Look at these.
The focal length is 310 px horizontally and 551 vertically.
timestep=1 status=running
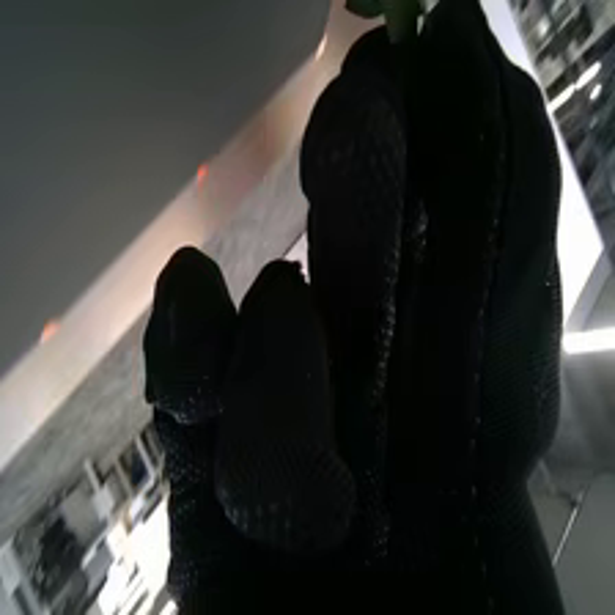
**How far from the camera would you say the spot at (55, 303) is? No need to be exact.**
roughly 10 in

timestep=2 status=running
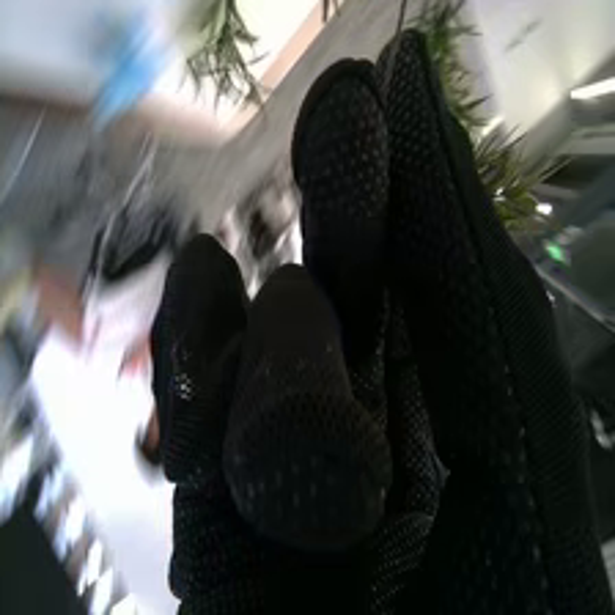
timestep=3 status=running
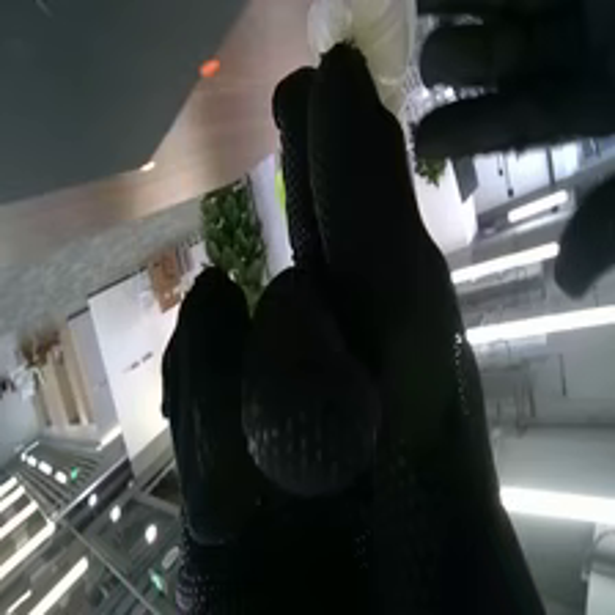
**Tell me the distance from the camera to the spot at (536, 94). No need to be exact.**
roughly 7 in

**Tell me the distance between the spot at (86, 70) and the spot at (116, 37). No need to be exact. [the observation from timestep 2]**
roughly 1 in

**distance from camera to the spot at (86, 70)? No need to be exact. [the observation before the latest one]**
roughly 9 in

